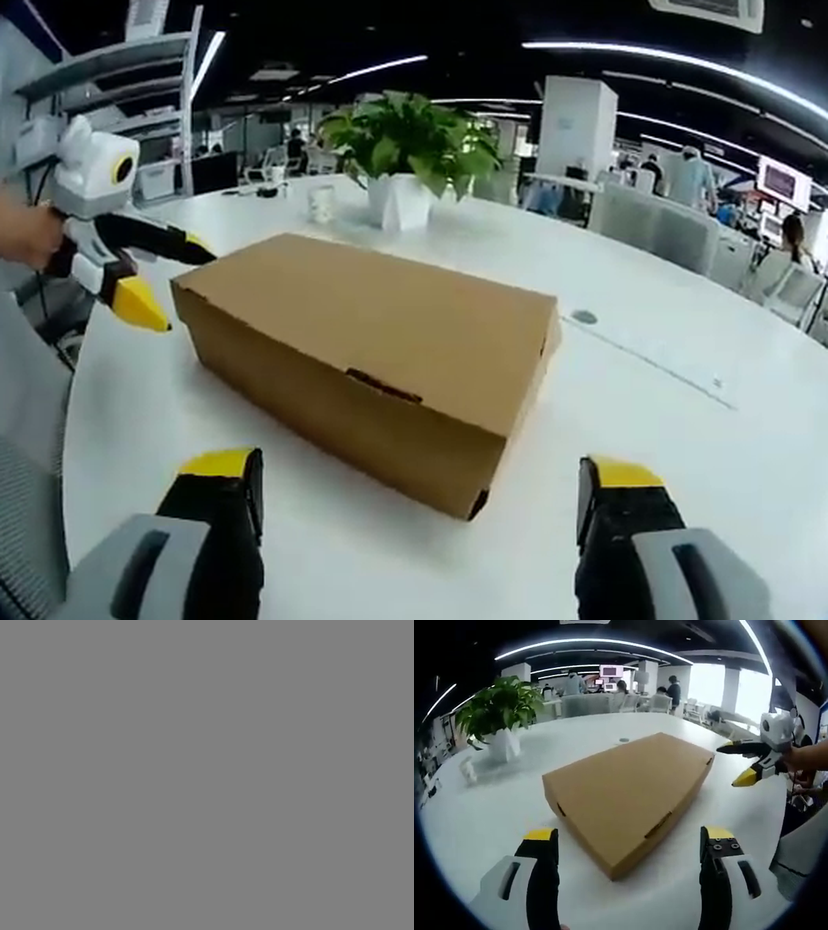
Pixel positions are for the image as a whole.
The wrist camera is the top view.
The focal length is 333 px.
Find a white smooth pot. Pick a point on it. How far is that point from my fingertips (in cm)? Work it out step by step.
Where the fingertips would meet: at (448, 438), depth ~ 12.8 cm
White smooth pot: at (399, 201), depth ~ 67.1 cm
Forward = object depth - fingertip depth = 67.1 - 12.8 = 54.3 cm
Right of the fingertips ~ -5.5 cm
Down from the fingertips ~ -26.9 cm
Distance = sqrt(forward**2 + right**2 + down**2) = sqrt(54.3**2 + (-5.5)**2 + (-26.9)**2) = 60.8 cm
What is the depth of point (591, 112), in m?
4.168
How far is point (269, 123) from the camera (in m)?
5.507
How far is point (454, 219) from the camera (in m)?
0.857
